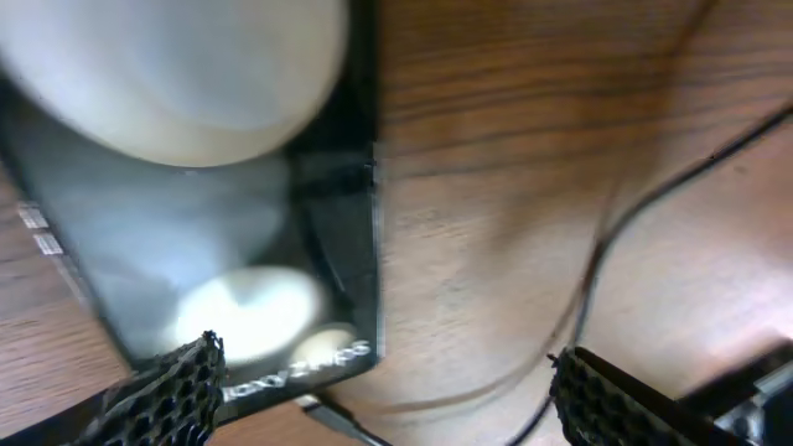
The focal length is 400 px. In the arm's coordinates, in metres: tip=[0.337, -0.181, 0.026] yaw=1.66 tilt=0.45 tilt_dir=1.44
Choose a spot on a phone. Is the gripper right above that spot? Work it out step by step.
Phone: at (336, 249)
Spot straight below the gripper: (345, 278)
Gap right in the picture: about -0.002 m
Gap up in the picture: about 0.011 m
Picture right, in the arm's axes = (cos(yaw), sin(yaw)) = (cos(1.66), sin(1.66)) = (-0.089, 0.996)
Picture up, in the arm's axes = (-sin(yaw), cos(yaw)) = (-0.996, -0.089)
Move = gap right * picture right + gap up * picture up = -0.002 * (-0.089, 0.996) + 0.011 * (-0.996, -0.089) = (-0.011, -0.003) m
Goal = tip + move = (0.337, -0.181) + (-0.011, -0.003) = (0.326, -0.184) m
Length of the move = sqrt((-0.011)^2 + (-0.003)^2) = 0.011 m
Lined up (within 0.02 m)? 0.011 < 0.02, so yes
